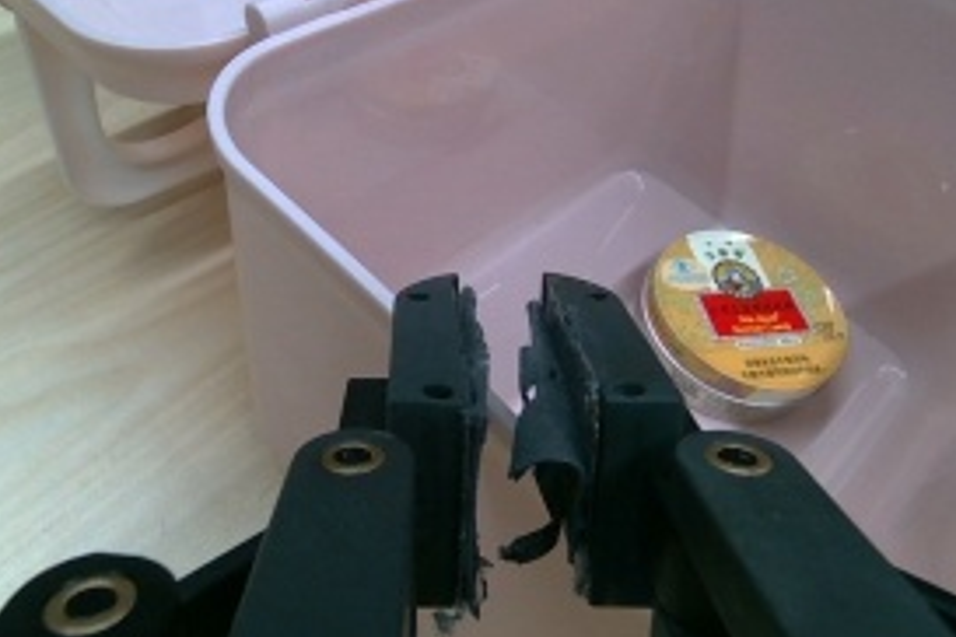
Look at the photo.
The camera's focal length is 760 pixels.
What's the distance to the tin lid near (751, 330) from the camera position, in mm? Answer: Around 255 millimetres.
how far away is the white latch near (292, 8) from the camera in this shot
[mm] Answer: It's about 155 millimetres away.
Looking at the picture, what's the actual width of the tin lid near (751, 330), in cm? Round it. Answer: Looks like 7 centimetres.
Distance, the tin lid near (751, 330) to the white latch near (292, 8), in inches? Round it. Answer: 7 inches or so.
